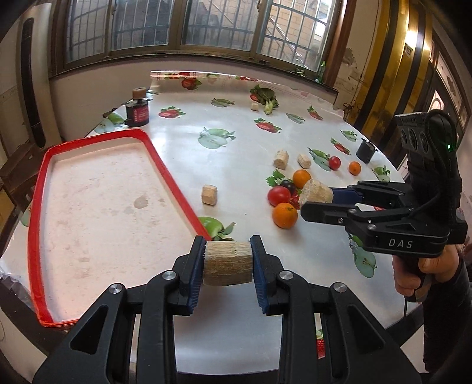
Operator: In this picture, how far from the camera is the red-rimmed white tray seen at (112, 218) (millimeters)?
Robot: Approx. 198 mm.
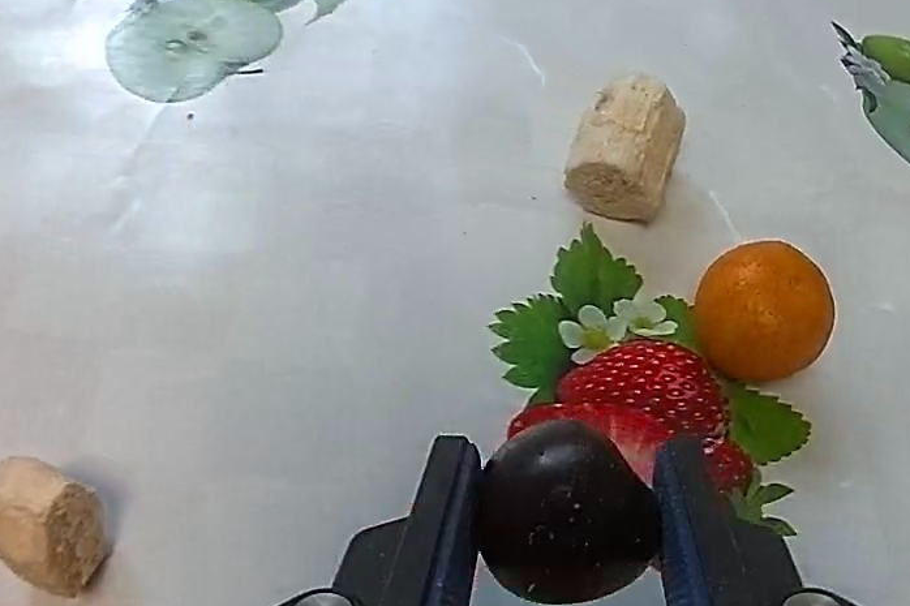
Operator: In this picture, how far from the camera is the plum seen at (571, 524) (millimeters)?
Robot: Approx. 108 mm.
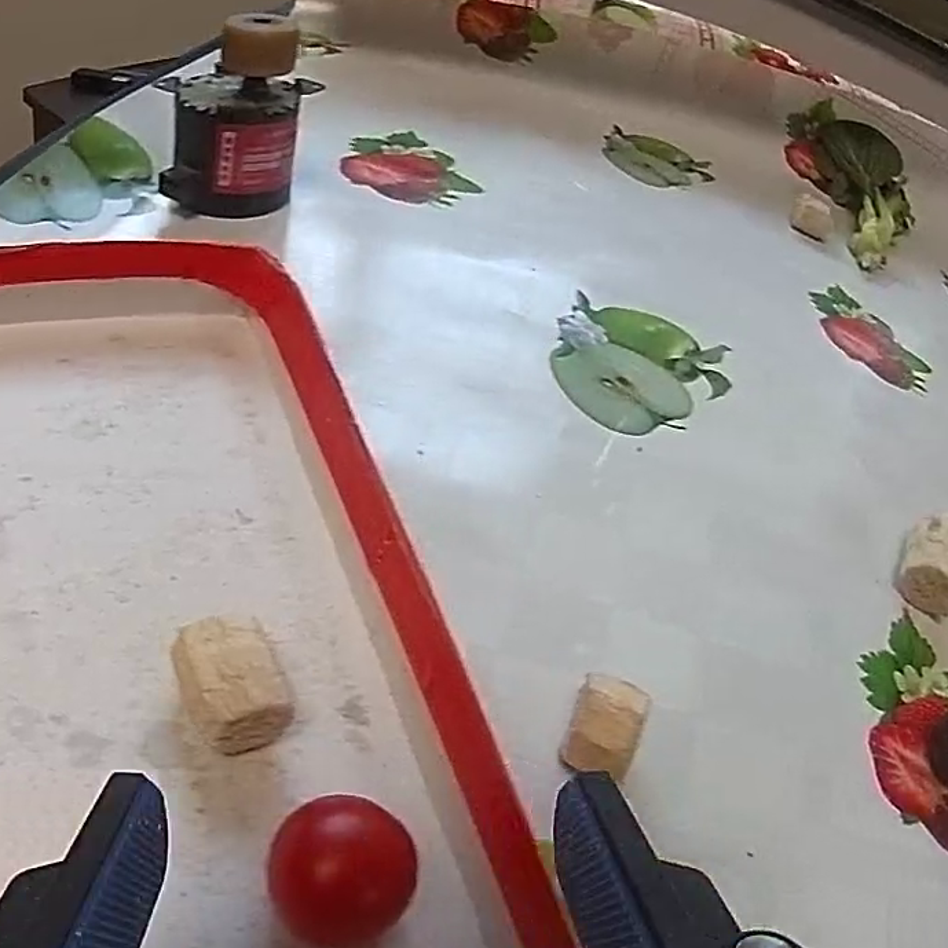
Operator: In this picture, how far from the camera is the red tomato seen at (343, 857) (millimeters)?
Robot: Approx. 161 mm.
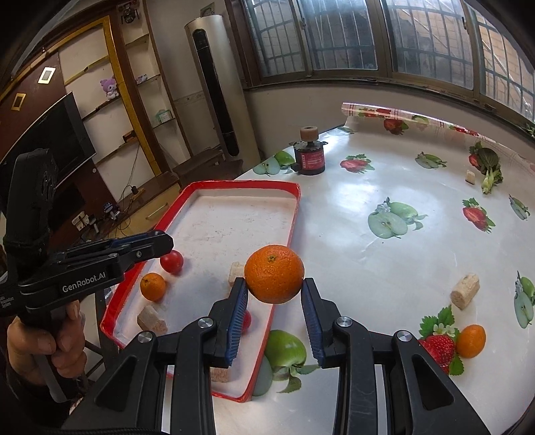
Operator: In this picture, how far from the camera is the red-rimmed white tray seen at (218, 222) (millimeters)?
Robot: Approx. 315 mm.
